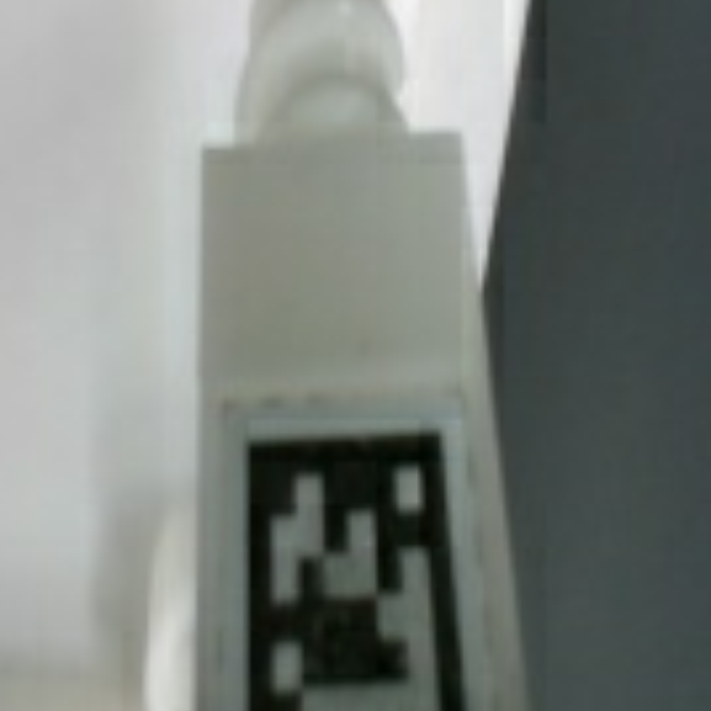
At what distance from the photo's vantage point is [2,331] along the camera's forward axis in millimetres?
187

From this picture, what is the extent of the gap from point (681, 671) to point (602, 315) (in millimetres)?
72

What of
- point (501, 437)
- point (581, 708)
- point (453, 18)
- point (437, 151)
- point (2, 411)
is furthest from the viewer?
point (581, 708)

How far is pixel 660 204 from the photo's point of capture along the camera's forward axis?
8.12 inches

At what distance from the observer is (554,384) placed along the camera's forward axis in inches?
8.52

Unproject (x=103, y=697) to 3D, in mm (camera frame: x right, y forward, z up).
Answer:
(-64, 210, -49)

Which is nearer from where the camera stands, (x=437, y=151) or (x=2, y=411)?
(x=437, y=151)

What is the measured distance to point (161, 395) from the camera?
0.648 feet

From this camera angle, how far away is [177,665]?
19.7cm

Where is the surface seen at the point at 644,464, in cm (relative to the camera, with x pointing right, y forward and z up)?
(7.6, 22.6, -1.6)

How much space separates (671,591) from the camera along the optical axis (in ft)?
0.780

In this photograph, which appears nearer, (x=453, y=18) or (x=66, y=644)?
(x=453, y=18)

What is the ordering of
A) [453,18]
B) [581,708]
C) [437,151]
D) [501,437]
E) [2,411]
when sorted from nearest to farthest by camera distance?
[437,151], [453,18], [2,411], [501,437], [581,708]

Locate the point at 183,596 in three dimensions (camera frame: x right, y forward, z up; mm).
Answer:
(-41, 199, -33)

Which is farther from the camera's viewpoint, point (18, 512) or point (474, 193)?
point (18, 512)

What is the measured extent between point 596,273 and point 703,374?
3.5 centimetres

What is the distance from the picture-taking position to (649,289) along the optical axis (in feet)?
0.696

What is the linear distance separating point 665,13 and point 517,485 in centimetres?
7.4

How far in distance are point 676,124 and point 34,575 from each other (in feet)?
0.545

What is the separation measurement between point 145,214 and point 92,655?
7.0 cm

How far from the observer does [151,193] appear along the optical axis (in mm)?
185

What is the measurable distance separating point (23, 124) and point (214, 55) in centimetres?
4.2

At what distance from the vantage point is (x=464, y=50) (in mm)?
159
